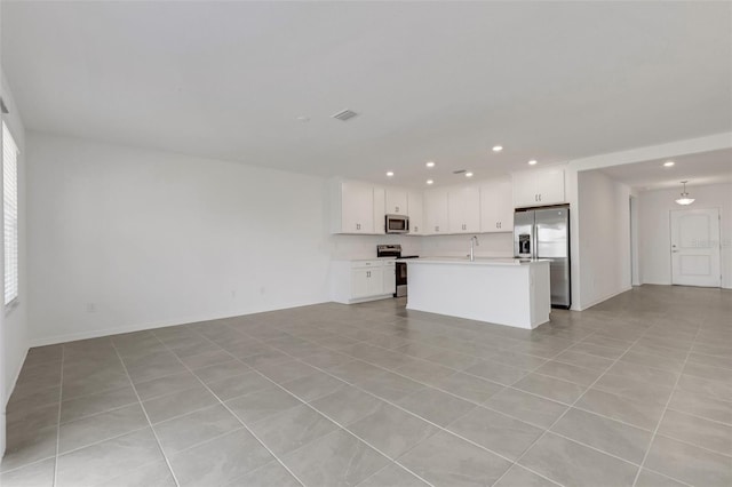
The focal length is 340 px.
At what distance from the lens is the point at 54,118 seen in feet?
12.0

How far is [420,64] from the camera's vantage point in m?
2.62

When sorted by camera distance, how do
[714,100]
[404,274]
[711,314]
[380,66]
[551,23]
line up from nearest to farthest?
[551,23] < [380,66] < [714,100] < [711,314] < [404,274]

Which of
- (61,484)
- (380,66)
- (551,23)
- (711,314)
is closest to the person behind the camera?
(61,484)

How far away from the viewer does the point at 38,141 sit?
4.07 metres

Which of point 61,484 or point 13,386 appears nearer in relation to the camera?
point 61,484

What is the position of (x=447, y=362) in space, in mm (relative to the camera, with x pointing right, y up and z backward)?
(785, -1147, -3258)

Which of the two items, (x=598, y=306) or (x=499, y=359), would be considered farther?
(x=598, y=306)

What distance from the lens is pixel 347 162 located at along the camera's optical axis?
571 centimetres

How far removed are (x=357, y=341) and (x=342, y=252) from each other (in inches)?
135

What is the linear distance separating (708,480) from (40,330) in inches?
237

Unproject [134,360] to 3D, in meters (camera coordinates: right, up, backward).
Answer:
(-2.37, -1.20, -3.48)

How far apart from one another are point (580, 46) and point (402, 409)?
112 inches

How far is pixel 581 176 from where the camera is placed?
19.0 ft

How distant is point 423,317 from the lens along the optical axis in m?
5.31

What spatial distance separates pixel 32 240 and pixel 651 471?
5.95m

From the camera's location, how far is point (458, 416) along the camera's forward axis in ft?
7.37

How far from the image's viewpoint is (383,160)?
5.55 m

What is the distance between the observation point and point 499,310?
15.7 feet

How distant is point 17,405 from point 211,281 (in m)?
2.94

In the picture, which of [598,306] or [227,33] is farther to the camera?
[598,306]

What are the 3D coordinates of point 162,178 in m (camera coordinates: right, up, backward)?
(-2.96, 0.94, -4.96)

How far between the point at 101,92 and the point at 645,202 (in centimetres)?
1151
